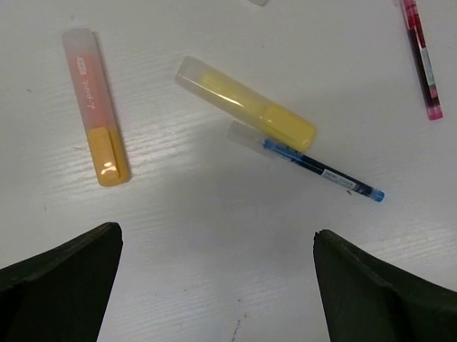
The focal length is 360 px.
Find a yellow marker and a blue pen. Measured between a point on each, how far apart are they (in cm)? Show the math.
Yellow marker: at (196, 77), depth ≈ 27.2 cm
Blue pen: at (242, 134), depth ≈ 28.6 cm
Gap in the image plane ≈ 5.5 cm
Depth gap = 28.6 − 27.2 = 1.4 cm
Distance = √(gap in the image plane² + depth gap²) = √(5.5² + 1.4²) = 5.7 cm
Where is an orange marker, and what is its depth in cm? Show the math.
Location: (81, 51)
Edges: (76, 29), (116, 183)
Apparent span = √((116 − 76)² + (183 − 29)²) = 159 px
Real span ≈ 12.0 cm
Depth = focal length × real span / apparent span = 360 × 12.0 / 159 = 27.2 cm
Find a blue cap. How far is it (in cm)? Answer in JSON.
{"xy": [377, 195], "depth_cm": 29.7}
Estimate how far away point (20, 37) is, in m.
0.266
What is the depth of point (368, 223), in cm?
30.5
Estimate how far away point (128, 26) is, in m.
0.270
